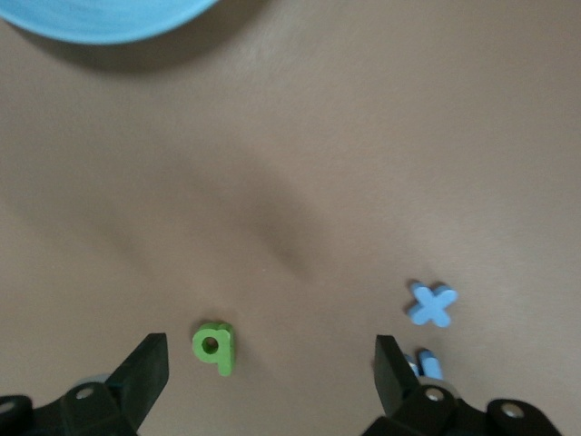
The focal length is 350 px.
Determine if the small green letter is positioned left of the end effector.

yes

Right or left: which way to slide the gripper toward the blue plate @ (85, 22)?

left

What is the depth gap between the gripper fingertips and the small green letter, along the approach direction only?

roughly 2.3 inches

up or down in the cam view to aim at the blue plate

up

